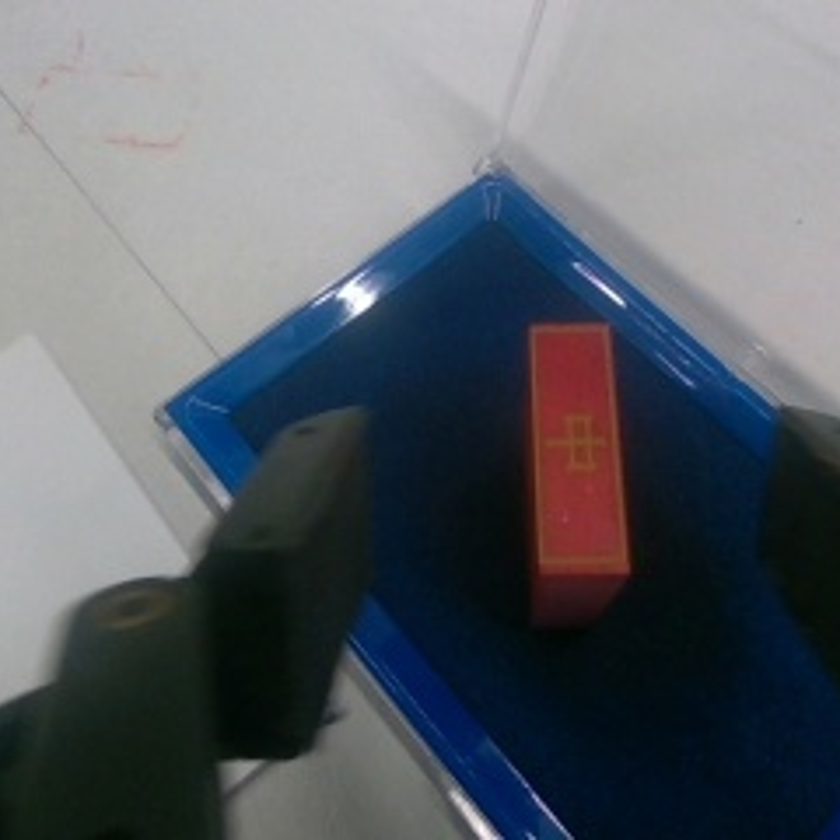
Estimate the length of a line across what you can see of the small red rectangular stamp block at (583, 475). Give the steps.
Real size ≈ 1.0 cm
Edges: (535, 476), (622, 475)
Size in pixels = √((622 - 535)² + (476 - 475)²) = 87 px
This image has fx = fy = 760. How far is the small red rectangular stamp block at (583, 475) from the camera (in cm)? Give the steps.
Depth = focal length × real size / size in pixels = 760 × 1.0 / 87 = 8.7 cm
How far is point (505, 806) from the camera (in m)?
0.113
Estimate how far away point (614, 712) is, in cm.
11.8
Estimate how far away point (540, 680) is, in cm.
12.0
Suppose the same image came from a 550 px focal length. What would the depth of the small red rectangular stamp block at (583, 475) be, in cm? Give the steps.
Depth = focal length × real size / size in pixels = 550 × 1.0 / 87 = 6.3 cm
